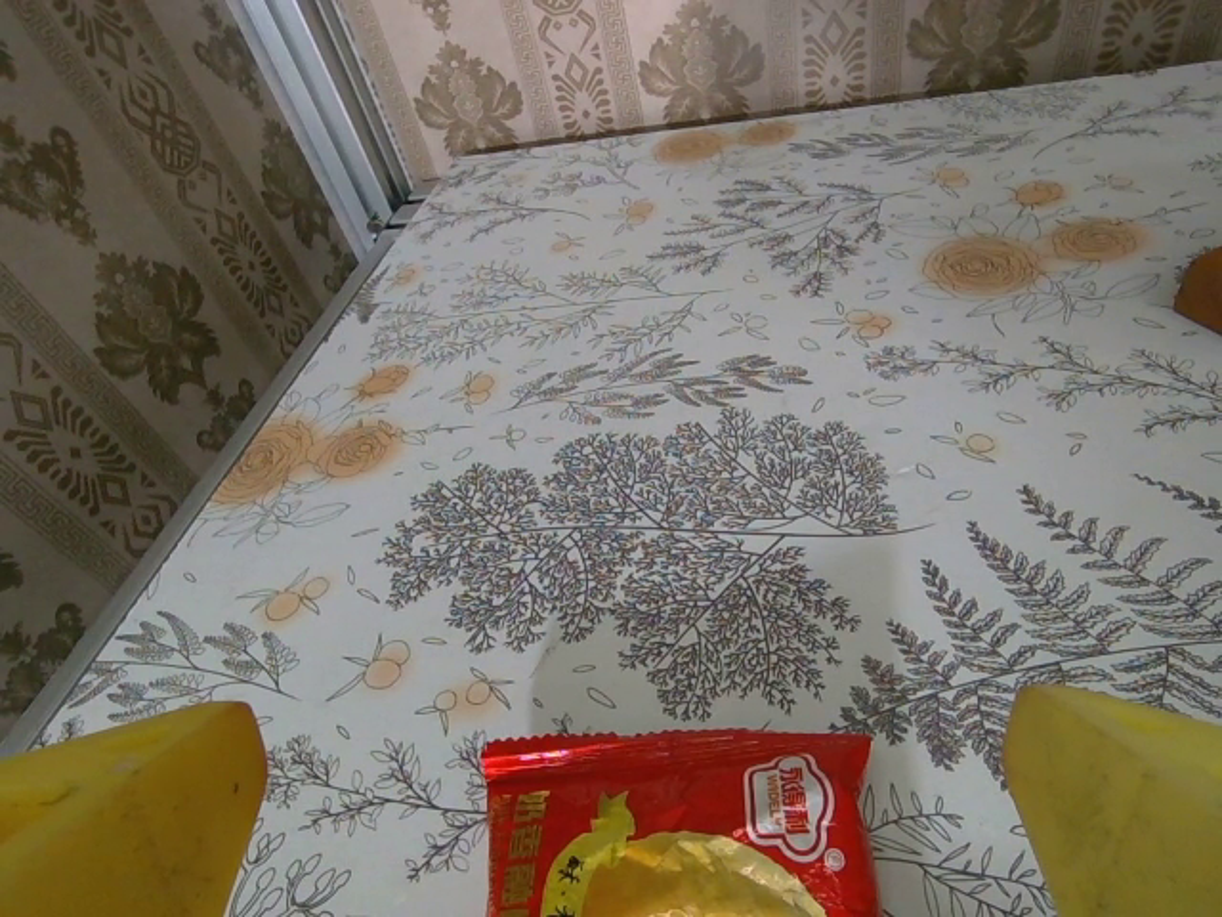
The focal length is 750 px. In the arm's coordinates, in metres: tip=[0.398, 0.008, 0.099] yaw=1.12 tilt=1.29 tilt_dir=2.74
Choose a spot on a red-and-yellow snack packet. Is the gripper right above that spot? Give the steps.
Red-and-yellow snack packet: pixel (728, 822)
Spot straight below the gripper: (696, 894)
Gap right in the image: about 0.008 m
Gap up in the image: about 0.012 m
Image right, in the arm's axes = (cos(yaw), sin(yaw)) = (cos(1.12), sin(1.12)) = (0.436, 0.900)
Image up, in the arm's axes = (-sin(yaw), cos(yaw)) = (-0.900, 0.436)
Move = gap right * image right + gap up * image up = 0.008 * (0.436, 0.900) + 0.012 * (-0.900, 0.436) = (-0.007, 0.012) m
Goal = tip + move = (0.398, 0.008) + (-0.007, 0.012) = (0.391, 0.020) m
Distance to move = sqrt((-0.007)^2 + 0.012^2) = 0.014 m
Lined up (within 0.02 m)? 0.014 < 0.02, so yes
